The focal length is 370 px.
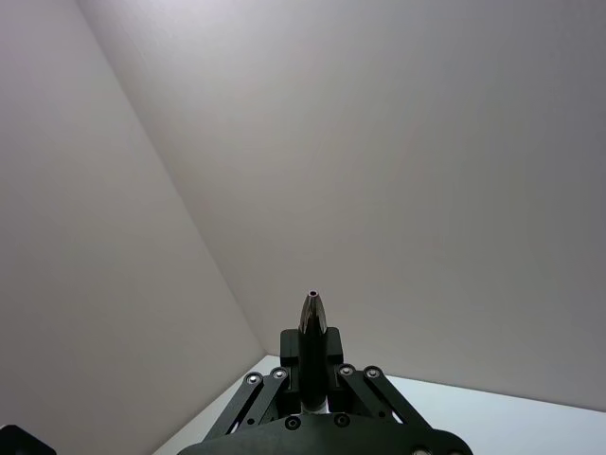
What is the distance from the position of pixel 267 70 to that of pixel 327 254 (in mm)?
311

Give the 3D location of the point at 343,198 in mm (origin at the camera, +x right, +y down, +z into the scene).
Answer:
(63, -44, 566)

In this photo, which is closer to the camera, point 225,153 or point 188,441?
point 225,153

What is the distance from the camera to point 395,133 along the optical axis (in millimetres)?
455

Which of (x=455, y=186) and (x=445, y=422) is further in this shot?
(x=445, y=422)

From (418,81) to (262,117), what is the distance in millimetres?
269

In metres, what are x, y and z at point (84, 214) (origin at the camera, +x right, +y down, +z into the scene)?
(-0.454, -0.028, 0.776)

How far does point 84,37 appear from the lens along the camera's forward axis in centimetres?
80.2

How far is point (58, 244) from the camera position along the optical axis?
0.740 meters

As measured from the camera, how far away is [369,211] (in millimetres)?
543

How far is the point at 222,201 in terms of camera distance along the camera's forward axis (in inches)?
31.48

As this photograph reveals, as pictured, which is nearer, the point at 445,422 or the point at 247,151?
the point at 445,422

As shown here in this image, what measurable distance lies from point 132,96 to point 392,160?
654 mm

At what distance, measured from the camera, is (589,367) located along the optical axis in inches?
16.99

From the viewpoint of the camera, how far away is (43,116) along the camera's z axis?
74.1 centimetres

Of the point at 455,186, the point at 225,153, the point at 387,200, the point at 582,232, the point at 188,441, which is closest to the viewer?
the point at 582,232

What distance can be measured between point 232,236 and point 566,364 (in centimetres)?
63.5

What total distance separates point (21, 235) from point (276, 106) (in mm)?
549

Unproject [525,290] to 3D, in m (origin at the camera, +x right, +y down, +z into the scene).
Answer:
(0.266, 0.074, 0.439)

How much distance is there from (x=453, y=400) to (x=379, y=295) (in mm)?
195

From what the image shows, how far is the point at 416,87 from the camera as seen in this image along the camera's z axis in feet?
1.349

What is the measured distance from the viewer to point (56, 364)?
2.362 ft

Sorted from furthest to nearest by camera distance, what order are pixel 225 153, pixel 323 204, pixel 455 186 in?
pixel 225 153, pixel 323 204, pixel 455 186
